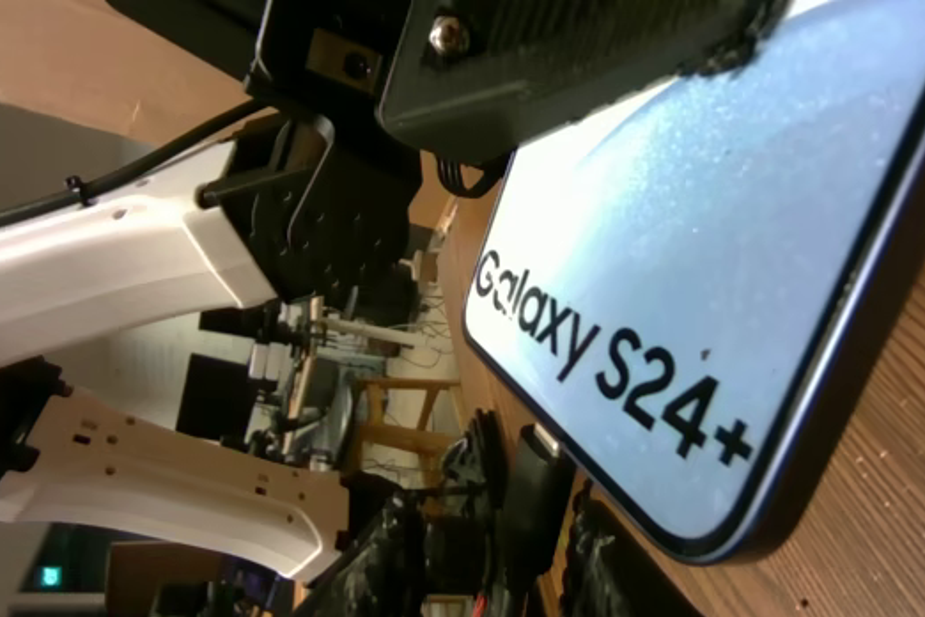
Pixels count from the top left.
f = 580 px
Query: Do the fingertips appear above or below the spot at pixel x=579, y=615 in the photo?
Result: above
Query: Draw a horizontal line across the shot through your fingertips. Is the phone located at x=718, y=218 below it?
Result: no
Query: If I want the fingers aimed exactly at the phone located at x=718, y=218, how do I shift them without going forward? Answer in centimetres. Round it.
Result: right: 2 cm, up: 6 cm
